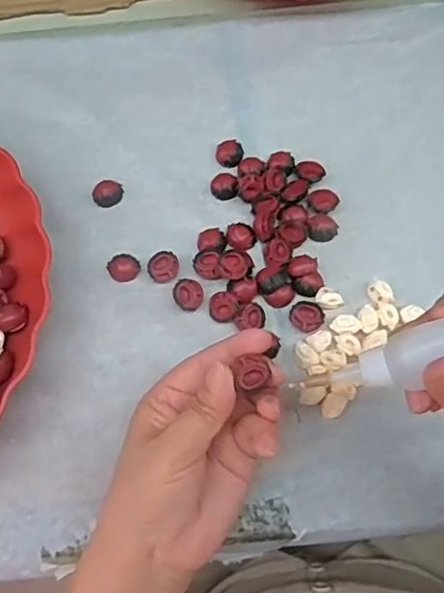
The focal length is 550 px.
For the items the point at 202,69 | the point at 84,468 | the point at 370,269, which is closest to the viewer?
the point at 84,468

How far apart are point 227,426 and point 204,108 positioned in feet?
0.753

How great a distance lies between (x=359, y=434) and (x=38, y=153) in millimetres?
278

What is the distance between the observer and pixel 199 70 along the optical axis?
0.408m

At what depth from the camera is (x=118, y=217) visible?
0.367m

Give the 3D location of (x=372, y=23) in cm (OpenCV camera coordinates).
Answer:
(11.7, -21.4, 43.8)

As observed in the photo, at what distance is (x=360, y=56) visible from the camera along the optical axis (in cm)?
42.6

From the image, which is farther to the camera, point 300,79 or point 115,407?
point 300,79

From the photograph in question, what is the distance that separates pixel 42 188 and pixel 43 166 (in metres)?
0.017

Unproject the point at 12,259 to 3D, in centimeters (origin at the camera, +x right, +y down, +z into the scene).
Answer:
(-13.4, -2.3, 34.0)

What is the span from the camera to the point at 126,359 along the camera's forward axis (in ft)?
1.106

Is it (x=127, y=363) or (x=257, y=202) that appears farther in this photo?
(x=257, y=202)

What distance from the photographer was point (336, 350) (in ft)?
1.133

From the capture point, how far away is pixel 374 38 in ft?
1.419

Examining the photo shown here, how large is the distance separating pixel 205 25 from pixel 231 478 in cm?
32.8

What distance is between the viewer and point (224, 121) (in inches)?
15.65

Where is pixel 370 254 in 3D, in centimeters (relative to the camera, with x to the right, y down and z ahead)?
(9.6, -2.8, 37.6)

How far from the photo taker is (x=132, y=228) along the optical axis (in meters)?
0.366

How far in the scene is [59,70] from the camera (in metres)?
0.391

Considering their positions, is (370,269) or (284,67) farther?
(284,67)

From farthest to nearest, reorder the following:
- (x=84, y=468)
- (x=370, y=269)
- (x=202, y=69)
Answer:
1. (x=202, y=69)
2. (x=370, y=269)
3. (x=84, y=468)

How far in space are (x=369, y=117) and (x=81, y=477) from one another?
0.314 metres

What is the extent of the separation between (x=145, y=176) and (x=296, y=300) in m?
0.132
